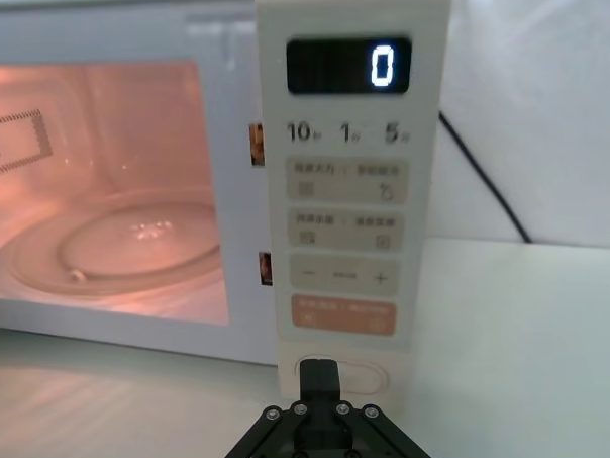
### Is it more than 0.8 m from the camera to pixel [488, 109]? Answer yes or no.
no

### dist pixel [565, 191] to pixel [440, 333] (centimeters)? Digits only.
18.9

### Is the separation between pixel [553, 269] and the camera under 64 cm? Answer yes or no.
yes

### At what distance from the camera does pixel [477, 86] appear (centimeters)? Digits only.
33.4

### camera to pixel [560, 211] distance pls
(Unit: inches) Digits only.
14.6

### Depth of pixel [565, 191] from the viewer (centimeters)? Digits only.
36.1

